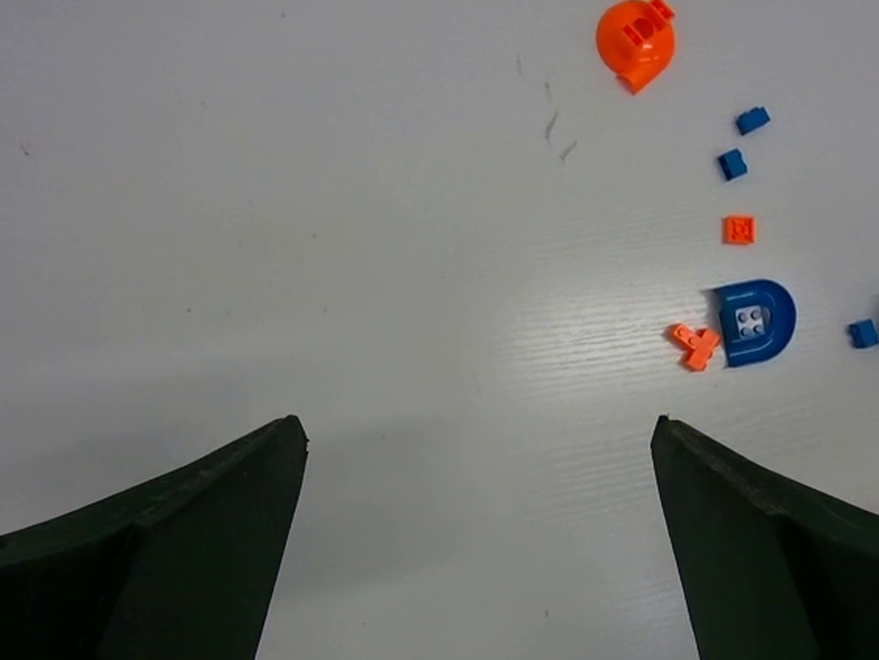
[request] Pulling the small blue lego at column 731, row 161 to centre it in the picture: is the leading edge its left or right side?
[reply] left
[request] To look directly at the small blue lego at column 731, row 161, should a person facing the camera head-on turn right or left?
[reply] left
